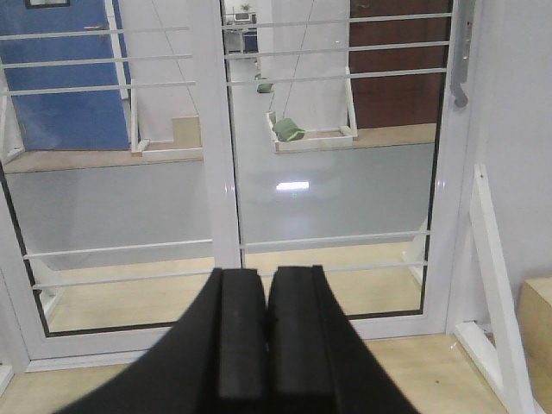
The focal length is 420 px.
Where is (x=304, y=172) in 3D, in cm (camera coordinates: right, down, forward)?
(10.9, -4.4, 117.9)

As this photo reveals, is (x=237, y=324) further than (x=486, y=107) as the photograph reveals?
No

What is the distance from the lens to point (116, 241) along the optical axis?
1.250m

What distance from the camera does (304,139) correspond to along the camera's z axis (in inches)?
45.09

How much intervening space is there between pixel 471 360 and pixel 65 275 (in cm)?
123.3

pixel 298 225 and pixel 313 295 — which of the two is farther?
pixel 298 225

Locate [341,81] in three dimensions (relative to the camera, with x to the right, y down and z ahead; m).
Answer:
(0.196, -0.274, 1.095)

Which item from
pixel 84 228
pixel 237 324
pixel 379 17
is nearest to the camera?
pixel 237 324

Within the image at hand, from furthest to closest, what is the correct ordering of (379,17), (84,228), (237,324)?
(84,228) > (379,17) > (237,324)

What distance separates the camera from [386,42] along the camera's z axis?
3.508 ft

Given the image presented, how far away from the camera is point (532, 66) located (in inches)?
43.93

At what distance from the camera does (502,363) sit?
1126mm

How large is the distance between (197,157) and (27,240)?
55.8 cm

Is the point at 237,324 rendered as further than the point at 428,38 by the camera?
No

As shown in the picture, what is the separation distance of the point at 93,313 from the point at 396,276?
94.5 centimetres

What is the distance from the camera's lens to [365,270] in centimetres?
130.6

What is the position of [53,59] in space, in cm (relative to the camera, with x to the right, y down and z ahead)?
(-52.0, -32.0, 106.5)

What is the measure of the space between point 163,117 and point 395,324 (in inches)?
37.40

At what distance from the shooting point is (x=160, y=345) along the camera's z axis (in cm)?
8.4

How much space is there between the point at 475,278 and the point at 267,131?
31.34 inches

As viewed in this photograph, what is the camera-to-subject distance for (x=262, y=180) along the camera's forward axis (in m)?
1.181

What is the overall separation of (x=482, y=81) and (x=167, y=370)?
122.5 centimetres

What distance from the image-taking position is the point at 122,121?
1123 millimetres
